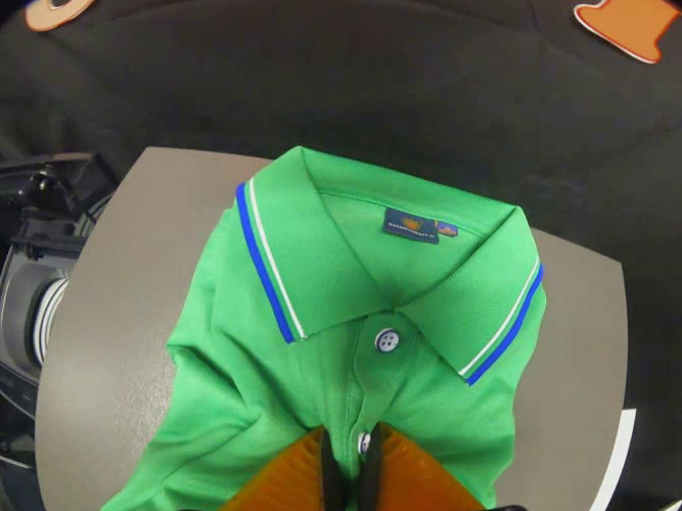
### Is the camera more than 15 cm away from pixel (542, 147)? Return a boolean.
True

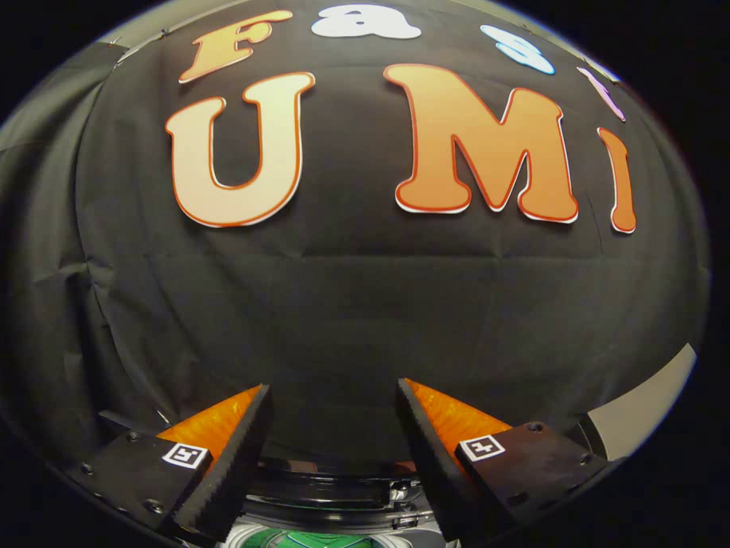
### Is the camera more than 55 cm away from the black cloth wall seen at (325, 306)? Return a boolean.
False

